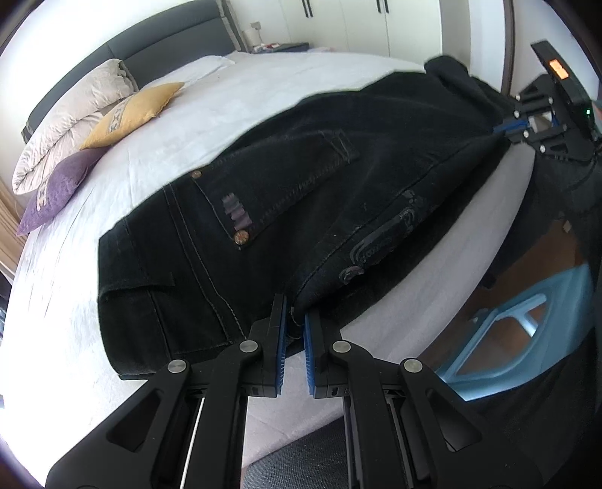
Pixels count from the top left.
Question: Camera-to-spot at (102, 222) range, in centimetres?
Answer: 30.2

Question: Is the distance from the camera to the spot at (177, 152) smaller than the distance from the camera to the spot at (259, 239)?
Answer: No

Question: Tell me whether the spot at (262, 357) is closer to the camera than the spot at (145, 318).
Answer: Yes

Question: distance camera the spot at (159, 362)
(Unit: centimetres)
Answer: 12.3

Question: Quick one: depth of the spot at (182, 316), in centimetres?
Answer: 14.1

